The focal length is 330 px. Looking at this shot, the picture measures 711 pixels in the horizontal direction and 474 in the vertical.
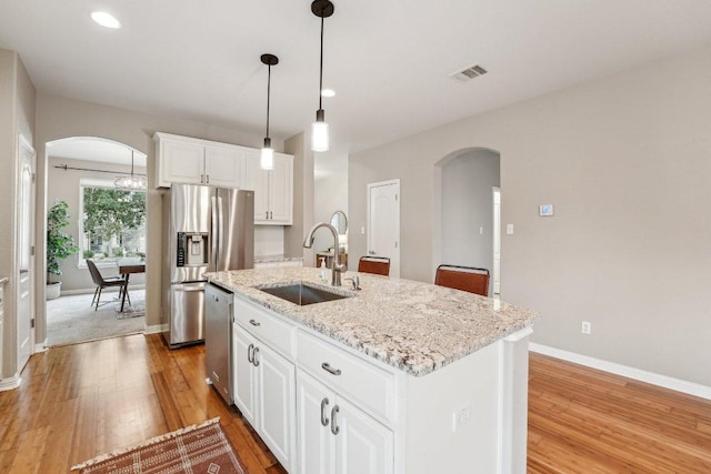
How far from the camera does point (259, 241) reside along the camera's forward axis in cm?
481

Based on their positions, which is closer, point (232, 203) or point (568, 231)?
point (568, 231)

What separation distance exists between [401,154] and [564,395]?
356 cm

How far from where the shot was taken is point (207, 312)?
8.38 ft

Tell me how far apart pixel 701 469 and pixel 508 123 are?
3143 mm

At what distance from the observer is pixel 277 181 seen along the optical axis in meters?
4.60

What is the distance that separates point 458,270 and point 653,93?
2.29 m

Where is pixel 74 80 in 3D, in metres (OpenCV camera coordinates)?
(-2.62, -1.46, 3.10)

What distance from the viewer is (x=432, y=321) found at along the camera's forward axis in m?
1.33

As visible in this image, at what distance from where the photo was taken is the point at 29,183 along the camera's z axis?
310 cm

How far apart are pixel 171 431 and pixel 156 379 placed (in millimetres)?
889

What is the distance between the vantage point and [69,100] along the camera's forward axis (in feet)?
11.6

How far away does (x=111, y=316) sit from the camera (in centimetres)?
473

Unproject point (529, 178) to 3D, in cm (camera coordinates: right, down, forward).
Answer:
(184, -62, 352)

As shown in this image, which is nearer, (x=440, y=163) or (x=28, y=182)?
(x=28, y=182)

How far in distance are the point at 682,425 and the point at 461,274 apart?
5.55 ft

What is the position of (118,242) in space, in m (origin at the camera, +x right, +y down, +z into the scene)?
(-5.06, 0.12, 7.08)

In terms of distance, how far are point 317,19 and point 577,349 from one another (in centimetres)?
361

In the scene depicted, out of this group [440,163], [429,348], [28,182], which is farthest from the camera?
[440,163]

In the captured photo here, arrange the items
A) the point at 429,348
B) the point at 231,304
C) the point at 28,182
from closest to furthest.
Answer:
the point at 429,348 < the point at 231,304 < the point at 28,182

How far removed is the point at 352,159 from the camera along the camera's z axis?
5.87 m

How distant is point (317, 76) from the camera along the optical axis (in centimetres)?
302

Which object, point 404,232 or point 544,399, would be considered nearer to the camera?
point 544,399
